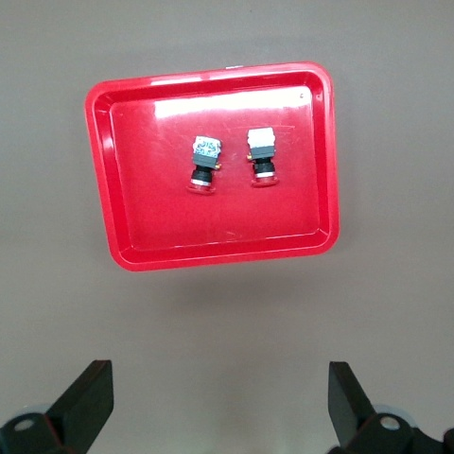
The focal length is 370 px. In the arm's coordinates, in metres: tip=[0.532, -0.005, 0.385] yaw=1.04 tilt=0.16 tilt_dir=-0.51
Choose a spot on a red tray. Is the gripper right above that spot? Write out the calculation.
Red tray: at (144, 120)
Where the gripper would land: (236, 209)
Gap right in the picture ≈ -0.127 m
Gap up in the picture ≈ 0.130 m
Picture right, in the arm's axes = (cos(yaw), sin(yaw)) = (cos(1.04), sin(1.04)) = (0.506, 0.862)
Picture up, in the arm's axes = (-sin(yaw), cos(yaw)) = (-0.862, 0.506)
Move = gap right × picture right + gap up × picture up = -0.127 × (0.506, 0.862) + 0.130 × (-0.862, 0.506) = (-0.176, -0.044) m
Target = tip + move = (0.532, -0.005) + (-0.176, -0.044) = (0.356, -0.049) m
Distance to move = √((-0.176)² + (-0.044)²) = 0.181 m
Lined up (within 0.02 m)? 0.181 ≥ 0.02, so no
